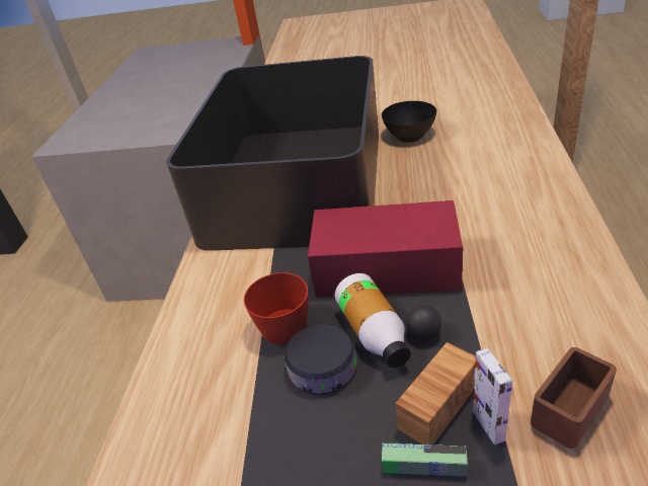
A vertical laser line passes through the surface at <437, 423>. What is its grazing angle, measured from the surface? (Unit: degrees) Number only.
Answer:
0
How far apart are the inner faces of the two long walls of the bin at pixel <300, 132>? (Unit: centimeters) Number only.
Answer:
28.5
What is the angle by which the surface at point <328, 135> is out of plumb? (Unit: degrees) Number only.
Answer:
90
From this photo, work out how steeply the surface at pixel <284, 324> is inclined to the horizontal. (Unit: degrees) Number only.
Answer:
81
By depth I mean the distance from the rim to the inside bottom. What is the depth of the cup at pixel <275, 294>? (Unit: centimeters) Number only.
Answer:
5.6
